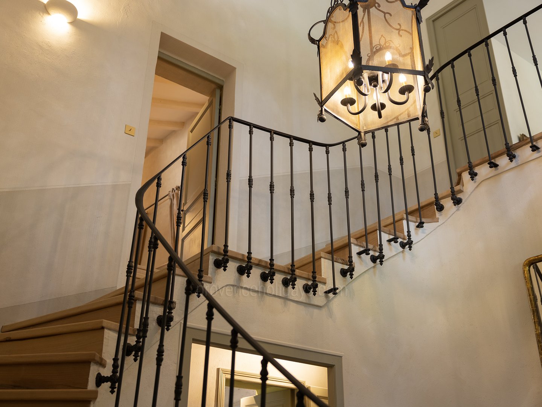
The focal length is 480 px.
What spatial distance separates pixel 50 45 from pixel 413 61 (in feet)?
9.55

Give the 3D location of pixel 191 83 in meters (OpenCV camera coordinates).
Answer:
(-0.84, -1.27, 5.09)

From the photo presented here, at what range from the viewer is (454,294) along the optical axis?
11.3ft

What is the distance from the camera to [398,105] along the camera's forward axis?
103 inches

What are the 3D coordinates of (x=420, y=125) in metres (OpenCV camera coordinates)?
(0.78, -0.41, 2.49)

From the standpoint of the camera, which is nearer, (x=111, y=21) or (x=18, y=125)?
(x=18, y=125)

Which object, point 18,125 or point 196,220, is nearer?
point 18,125

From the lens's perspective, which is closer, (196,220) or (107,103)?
(107,103)

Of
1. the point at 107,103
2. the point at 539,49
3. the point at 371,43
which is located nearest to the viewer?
the point at 371,43

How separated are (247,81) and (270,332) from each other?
289 cm

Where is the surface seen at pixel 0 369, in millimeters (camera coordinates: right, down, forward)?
(-1373, 842, 2428)

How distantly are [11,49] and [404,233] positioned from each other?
3.29m

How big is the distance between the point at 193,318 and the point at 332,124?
3491 mm

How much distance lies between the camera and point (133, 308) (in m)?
2.45

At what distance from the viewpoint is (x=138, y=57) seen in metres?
4.30

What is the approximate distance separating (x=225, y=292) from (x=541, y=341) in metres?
1.94

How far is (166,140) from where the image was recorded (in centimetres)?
792

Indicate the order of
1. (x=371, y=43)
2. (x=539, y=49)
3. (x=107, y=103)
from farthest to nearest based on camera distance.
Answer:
(x=539, y=49), (x=107, y=103), (x=371, y=43)

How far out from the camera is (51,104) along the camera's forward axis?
3711mm

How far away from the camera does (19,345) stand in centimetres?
275

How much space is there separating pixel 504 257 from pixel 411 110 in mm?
1388

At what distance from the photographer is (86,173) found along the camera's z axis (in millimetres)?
3744

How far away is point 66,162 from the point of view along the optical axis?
367 cm
